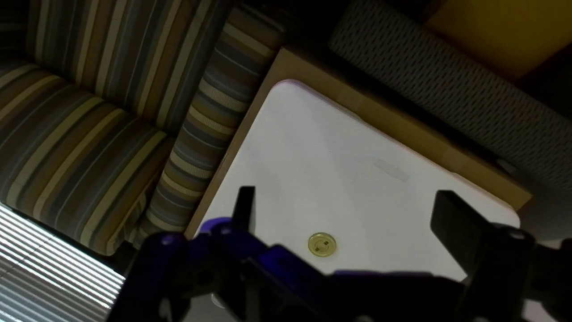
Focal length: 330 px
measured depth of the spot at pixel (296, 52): 67 centimetres
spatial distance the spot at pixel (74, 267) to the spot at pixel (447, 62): 134 centimetres
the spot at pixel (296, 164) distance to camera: 71 centimetres
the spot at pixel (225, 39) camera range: 69 centimetres
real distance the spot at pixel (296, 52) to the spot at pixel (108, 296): 110 centimetres
